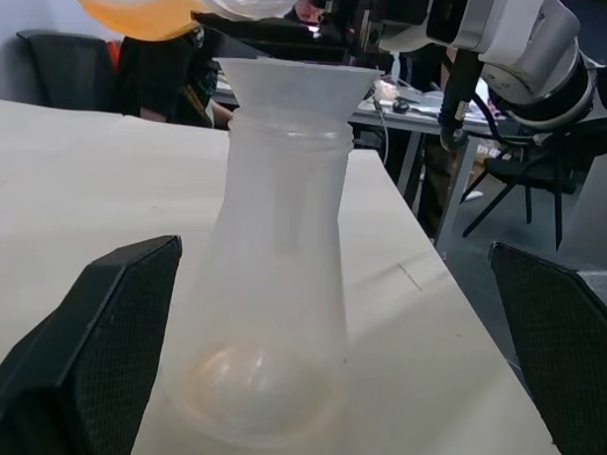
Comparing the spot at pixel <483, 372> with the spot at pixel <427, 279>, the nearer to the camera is the spot at pixel <483, 372>.
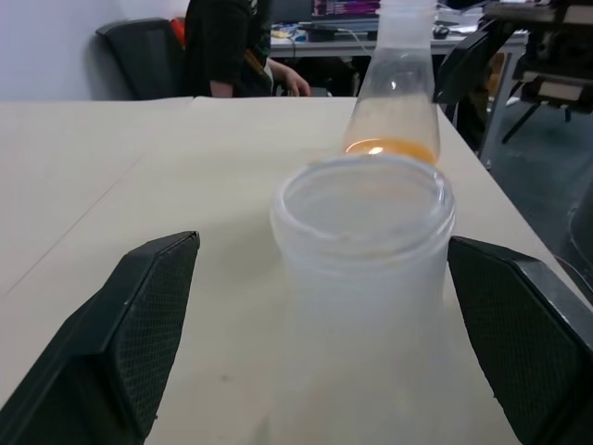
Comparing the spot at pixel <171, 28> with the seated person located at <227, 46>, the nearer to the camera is the seated person located at <227, 46>.
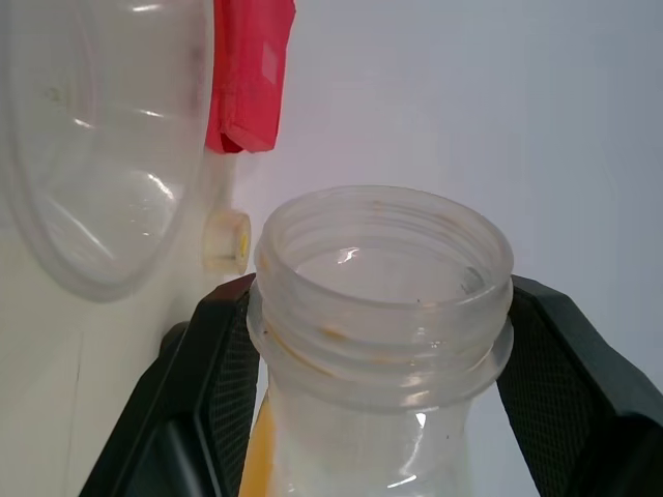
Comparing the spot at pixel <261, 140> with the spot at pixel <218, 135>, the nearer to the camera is the spot at pixel <218, 135>.
